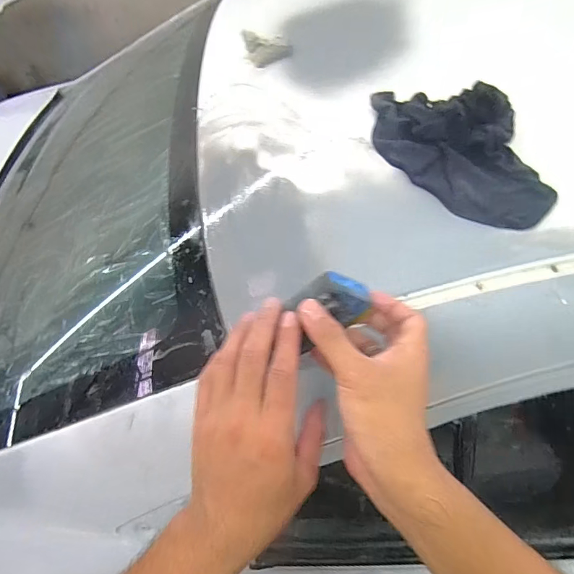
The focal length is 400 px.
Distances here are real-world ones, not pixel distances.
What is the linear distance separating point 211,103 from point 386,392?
57.5cm

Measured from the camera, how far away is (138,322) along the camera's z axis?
0.526m

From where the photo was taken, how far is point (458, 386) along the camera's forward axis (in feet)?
1.318

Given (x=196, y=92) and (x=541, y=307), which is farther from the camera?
(x=196, y=92)

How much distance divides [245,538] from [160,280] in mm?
351

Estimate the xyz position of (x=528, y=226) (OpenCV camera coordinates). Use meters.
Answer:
(0.243, -0.061, 0.407)

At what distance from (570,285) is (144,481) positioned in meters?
0.509

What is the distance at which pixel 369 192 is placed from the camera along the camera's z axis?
1.536 feet

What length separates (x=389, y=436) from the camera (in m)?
0.250

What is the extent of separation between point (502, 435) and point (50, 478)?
0.845m

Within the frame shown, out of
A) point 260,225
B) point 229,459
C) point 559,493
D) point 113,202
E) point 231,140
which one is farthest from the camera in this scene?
point 559,493

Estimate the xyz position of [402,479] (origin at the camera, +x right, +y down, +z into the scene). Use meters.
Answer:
(0.070, 0.117, 0.246)

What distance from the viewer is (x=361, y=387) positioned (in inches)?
10.36

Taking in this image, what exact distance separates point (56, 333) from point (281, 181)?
0.397 meters

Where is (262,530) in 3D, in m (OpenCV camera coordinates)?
(-0.016, 0.161, 0.266)

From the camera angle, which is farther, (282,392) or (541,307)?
(541,307)

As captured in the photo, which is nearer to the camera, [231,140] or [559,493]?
[231,140]

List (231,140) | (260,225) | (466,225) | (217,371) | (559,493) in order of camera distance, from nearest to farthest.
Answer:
(217,371) → (466,225) → (260,225) → (231,140) → (559,493)

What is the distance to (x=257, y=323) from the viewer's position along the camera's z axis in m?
0.309

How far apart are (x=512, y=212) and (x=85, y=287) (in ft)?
1.872

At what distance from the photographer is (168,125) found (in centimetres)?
69.9

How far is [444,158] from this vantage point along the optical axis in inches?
17.72

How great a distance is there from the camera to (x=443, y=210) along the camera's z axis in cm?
43.8
